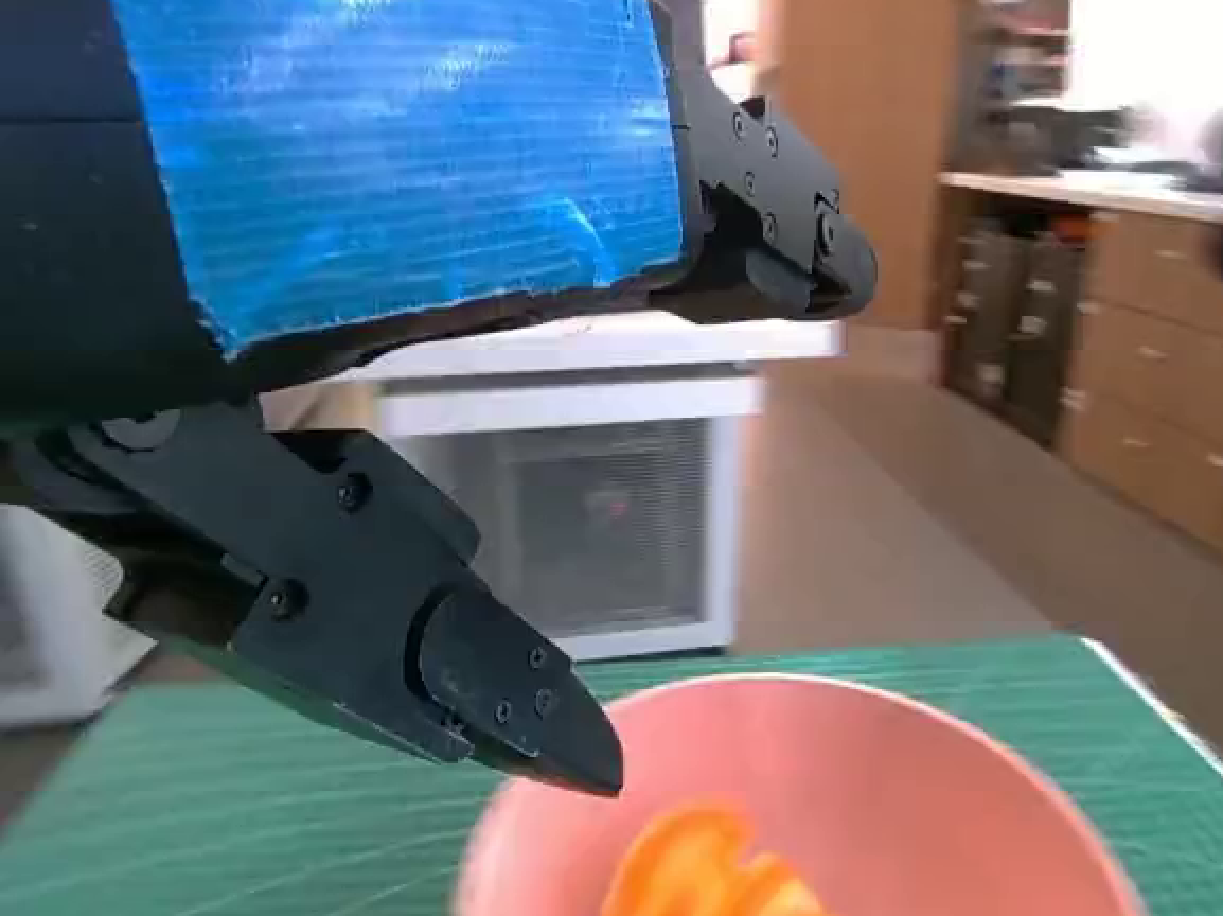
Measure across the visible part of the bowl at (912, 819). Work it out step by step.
Actual span ≈ 19.3 cm
Edge pixels: (492, 800), (1069, 800)
Span in pixels = 1069 − 492 = 577 px
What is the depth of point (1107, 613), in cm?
193.2
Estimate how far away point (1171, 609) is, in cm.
195.3
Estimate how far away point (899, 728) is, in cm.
32.7
